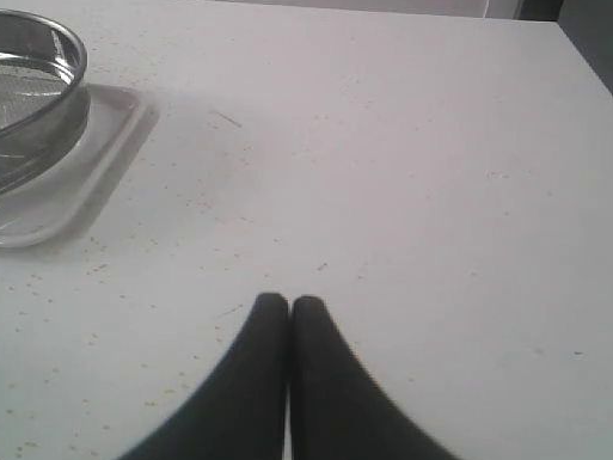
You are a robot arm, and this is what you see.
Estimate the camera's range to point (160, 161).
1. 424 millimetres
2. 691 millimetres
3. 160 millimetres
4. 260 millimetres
1

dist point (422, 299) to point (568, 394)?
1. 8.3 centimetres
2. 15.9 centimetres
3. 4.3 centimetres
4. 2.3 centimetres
1

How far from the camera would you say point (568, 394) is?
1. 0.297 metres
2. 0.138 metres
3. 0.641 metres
1

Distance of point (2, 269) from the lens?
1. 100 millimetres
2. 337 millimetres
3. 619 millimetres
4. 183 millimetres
2

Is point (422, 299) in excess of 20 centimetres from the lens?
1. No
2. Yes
2

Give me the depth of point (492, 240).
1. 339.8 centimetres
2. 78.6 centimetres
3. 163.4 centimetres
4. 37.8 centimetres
4

